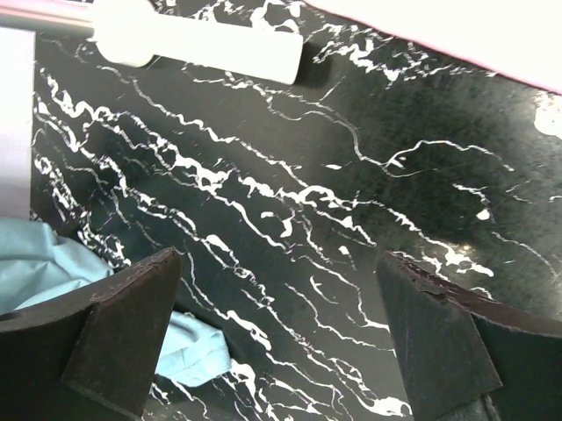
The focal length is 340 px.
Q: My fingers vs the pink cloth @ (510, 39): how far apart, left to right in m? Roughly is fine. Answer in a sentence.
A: For the fingers to line up with the pink cloth, the hand should shift 0.11 m to the right.
